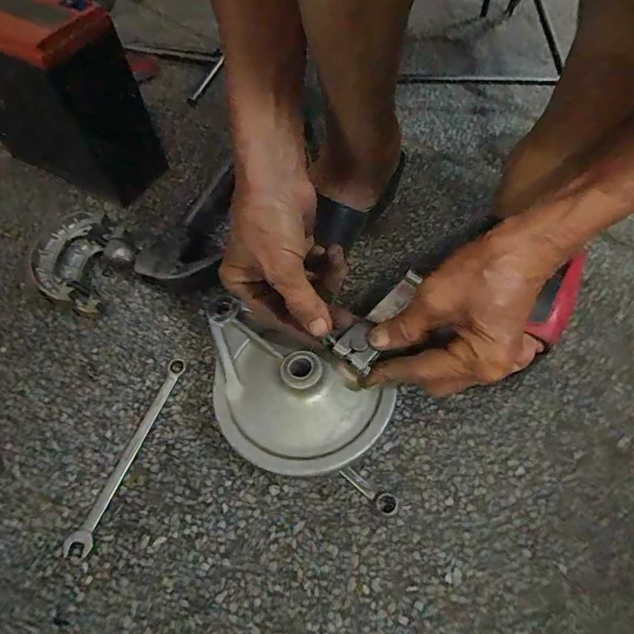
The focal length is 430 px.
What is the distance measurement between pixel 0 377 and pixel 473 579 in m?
0.41

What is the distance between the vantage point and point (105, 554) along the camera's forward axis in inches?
11.83

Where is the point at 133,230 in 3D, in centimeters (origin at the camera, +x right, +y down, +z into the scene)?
(-19.1, -9.0, 44.7)

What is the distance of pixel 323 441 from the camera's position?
0.949 feet

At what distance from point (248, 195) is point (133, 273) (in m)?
0.21

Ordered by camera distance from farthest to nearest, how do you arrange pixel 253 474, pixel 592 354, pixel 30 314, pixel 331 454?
pixel 30 314 → pixel 592 354 → pixel 253 474 → pixel 331 454

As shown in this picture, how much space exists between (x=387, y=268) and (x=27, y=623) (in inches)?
15.07

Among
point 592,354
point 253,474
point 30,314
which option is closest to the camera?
point 253,474

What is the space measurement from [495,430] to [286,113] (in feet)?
0.90

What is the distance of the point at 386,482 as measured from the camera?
0.32 m

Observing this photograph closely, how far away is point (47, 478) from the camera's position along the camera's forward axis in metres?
0.33

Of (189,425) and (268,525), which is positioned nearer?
(268,525)

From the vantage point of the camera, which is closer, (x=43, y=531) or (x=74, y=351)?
(x=43, y=531)

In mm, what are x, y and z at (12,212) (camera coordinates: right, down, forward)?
(-333, -115, 470)

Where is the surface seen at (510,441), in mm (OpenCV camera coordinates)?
(148, 95, 328)

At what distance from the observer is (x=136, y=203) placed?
476 mm

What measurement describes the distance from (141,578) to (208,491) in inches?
2.66

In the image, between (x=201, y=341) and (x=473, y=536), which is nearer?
(x=473, y=536)

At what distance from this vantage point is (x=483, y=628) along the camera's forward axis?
27.1cm

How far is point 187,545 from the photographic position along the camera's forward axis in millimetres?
303

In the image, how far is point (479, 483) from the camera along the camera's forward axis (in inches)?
12.38

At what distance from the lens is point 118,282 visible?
1.371 feet

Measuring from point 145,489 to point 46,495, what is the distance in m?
0.07
